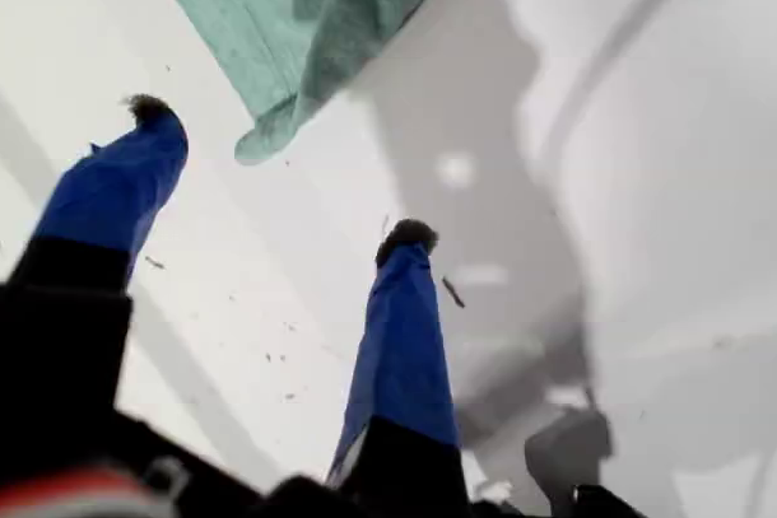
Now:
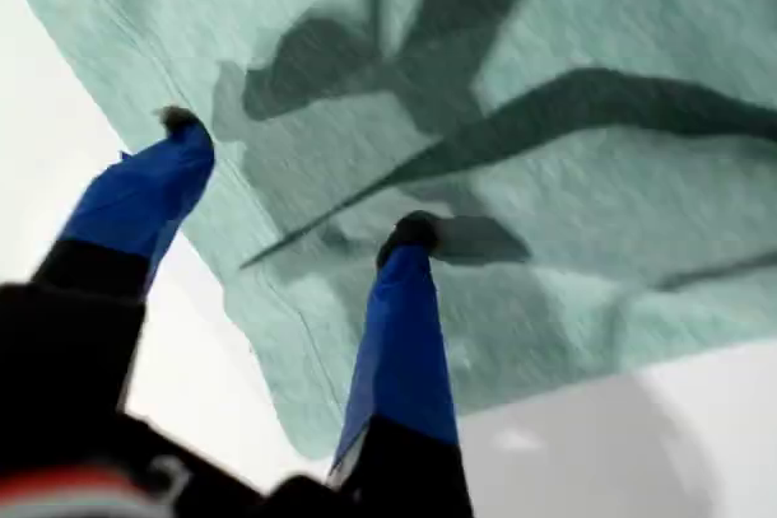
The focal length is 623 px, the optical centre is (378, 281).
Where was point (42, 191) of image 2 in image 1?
out of view
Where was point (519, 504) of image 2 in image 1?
[402, 150]
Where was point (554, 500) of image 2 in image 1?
[427, 136]
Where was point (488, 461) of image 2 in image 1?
[376, 110]
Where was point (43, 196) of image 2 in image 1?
out of view
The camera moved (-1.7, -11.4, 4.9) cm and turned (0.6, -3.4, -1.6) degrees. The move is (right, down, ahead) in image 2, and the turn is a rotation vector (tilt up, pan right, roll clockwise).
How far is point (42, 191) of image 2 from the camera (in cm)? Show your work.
Same point in image 1: out of view, so can't triangulate
Estimated depth ~ 20.2 cm
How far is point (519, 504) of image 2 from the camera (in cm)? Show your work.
Same point in image 1: (402, 150)
Lens distortion: small
With the camera's turn undone = (402, 150) rotated by (-0.6, 3.4, 1.6) degrees = (443, 157)
Shift in y = 157 - 504 = -347 px
Pixels from centre = 157 - 281 = -124 px
Depth = (focal length * move down - pixels from centre * move ahead) / shift = (623 * (-11.4) - (-124) * 4.9) / (-347) = (-7102.2 - (-607.6)) / (-347) = -6494.6 / (-347) = 18.7 cm
